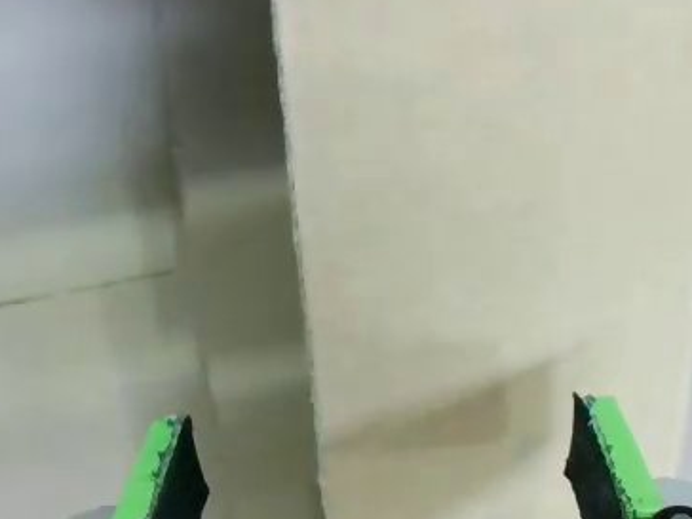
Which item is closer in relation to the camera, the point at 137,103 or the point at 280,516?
the point at 137,103

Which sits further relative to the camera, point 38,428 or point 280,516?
point 280,516

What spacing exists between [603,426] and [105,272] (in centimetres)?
15.8

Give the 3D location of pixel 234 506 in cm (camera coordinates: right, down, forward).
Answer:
(-4.3, 9.4, 25.2)

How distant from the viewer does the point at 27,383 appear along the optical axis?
213 mm

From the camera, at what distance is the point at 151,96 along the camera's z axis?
0.206 m

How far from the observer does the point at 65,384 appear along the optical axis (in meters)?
0.218

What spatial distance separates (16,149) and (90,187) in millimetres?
27

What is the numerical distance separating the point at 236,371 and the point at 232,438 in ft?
0.087

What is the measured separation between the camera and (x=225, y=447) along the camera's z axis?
0.244 metres

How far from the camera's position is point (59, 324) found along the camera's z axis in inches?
8.37

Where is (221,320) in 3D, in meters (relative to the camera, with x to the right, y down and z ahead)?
(-0.042, 0.021, 0.232)

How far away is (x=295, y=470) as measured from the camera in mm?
256

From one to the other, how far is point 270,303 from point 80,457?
0.288ft

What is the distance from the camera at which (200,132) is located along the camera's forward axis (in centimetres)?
21.4

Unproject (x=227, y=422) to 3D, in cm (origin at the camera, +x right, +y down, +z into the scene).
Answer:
(-4.3, 5.9, 24.2)

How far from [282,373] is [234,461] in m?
0.039

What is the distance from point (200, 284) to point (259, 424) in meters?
0.058

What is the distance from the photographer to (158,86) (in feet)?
0.675

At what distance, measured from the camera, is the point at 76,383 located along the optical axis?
21.9 cm

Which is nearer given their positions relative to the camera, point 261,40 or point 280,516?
point 261,40
